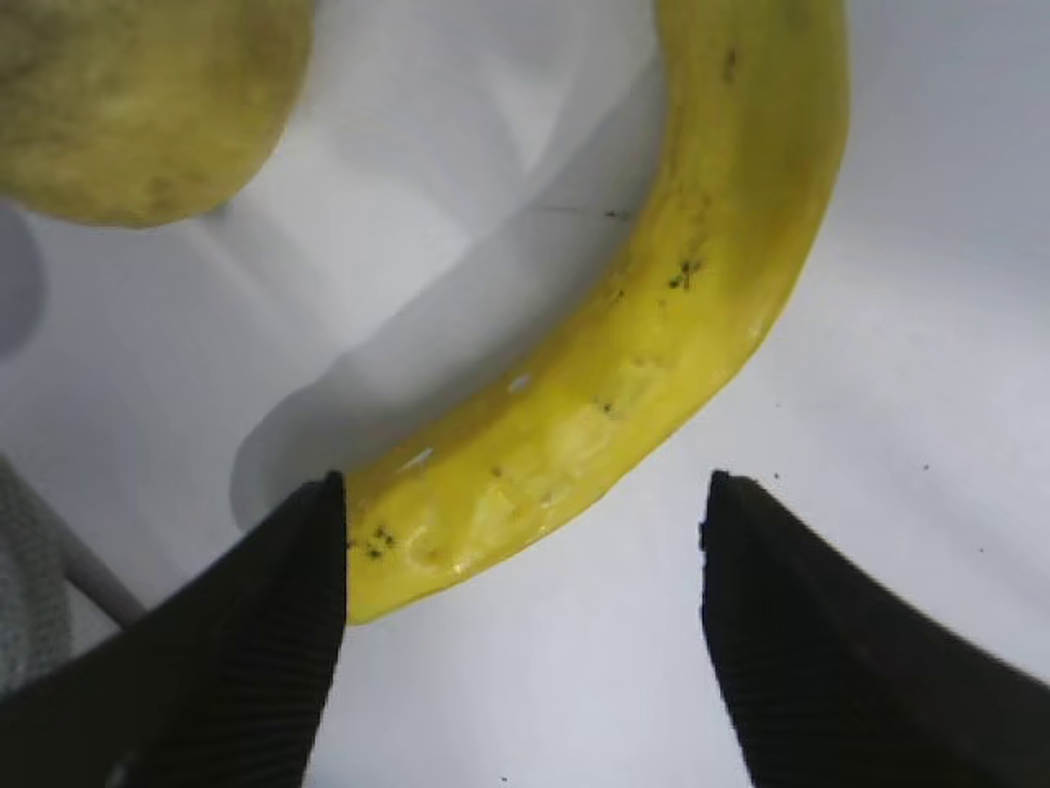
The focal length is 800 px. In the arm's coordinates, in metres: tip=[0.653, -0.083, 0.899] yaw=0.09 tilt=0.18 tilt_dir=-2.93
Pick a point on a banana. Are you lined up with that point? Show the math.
Banana: pixel (657, 329)
Going straight down, the gripper lands at: (558, 392)
Gap right in the image ≈ 0.018 m
Gap up in the image ≈ 0.014 m
Image right, in the arm's axes = (cos(yaw), sin(yaw)) = (cos(0.09), sin(0.09)) = (0.996, 0.090)
Image up, in the arm's axes = (-sin(yaw), cos(yaw)) = (-0.090, 0.996)
Move = gap right × image right + gap up × image up = 0.018 × (0.996, 0.090) + 0.014 × (-0.090, 0.996) = (0.017, 0.016) m
Target = tip + move = (0.653, -0.083) + (0.017, 0.016) = (0.670, -0.067) m
Length of the move = √(0.017² + 0.016²) = 0.023 m
Lined up (within 0.02 m)? 0.023 ≥ 0.02, so no
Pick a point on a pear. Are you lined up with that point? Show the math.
Pear: pixel (150, 99)
Going straight down, the gripper lands at: (558, 392)
Gap right in the image ≈ -0.066 m
Gap up in the image ≈ 0.056 m
Image right, in the arm's axes = (cos(yaw), sin(yaw)) = (cos(0.09), sin(0.09)) = (0.996, 0.090)
Image up, in the arm's axes = (-sin(yaw), cos(yaw)) = (-0.090, 0.996)
Move = gap right × image right + gap up × image up = -0.066 × (0.996, 0.090) + 0.056 × (-0.090, 0.996) = (-0.071, 0.050) m
Target = tip + move = (0.653, -0.083) + (-0.071, 0.050) = (0.582, -0.033) m
Length of the move = √((-0.071)² + 0.050²) = 0.087 m
Lined up (within 0.02 m)? 0.087 ≥ 0.02, so no
